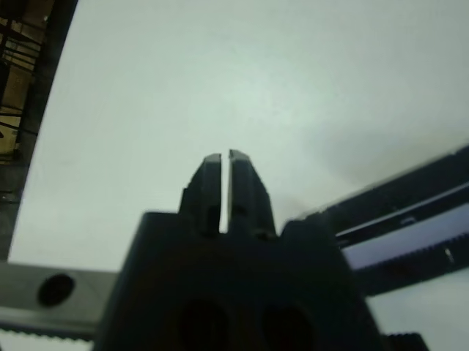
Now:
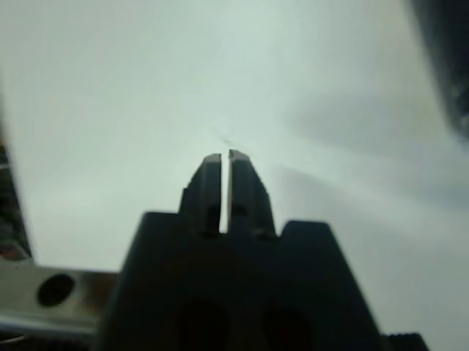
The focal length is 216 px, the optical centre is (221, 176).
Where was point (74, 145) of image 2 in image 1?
[99, 250]
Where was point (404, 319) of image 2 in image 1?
out of view
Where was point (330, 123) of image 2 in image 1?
out of view
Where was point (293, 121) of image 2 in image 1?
out of view
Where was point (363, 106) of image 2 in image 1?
out of view
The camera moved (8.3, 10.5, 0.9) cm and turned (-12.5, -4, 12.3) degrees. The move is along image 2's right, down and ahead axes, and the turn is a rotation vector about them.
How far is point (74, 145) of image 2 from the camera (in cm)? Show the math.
Match in image 1: (99, 250)
Lens distortion: small
Corrected for the turn = (99, 250) rotated by (12.5, 4, -12.3) degrees = (136, 219)
Parallax in y = 219 - 145 = 74 px
Pixels from centre = 219 - 176 = 43 px
Depth = (focal length * move down - pixels from centre * move ahead) / parallax = (216 * 10.5 - 43 * 0.9) / 74 = (2268 - 38.7) / 74 = 2229.3 / 74 = 30.1 cm
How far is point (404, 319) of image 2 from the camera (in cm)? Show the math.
Match in image 1: out of view, so can't triangulate
Depth by eye: about 13.9 cm
